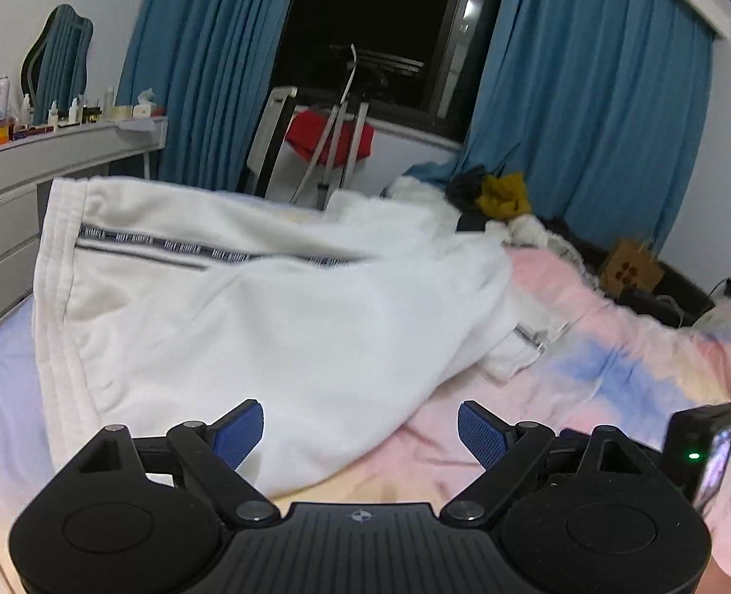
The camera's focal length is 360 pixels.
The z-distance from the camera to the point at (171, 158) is 1680 mm.
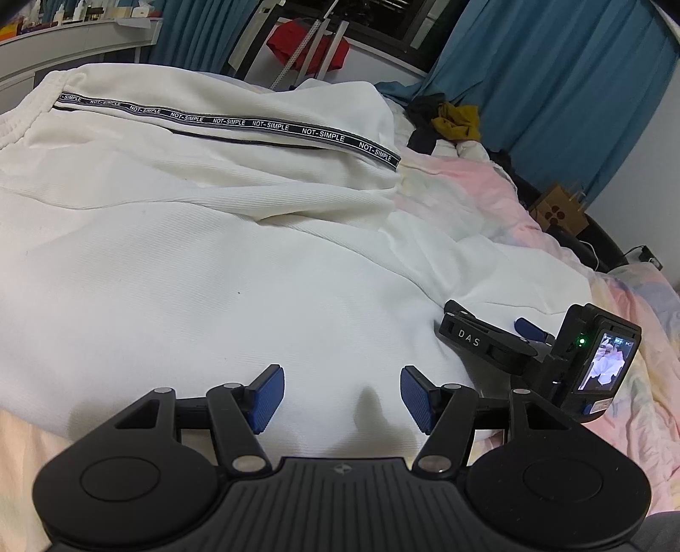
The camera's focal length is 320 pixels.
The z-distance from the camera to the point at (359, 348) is 221 mm.
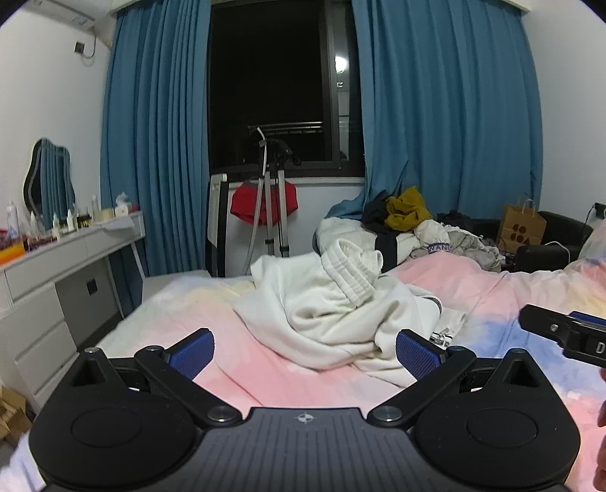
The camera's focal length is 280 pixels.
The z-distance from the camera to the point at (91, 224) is 1407 mm.
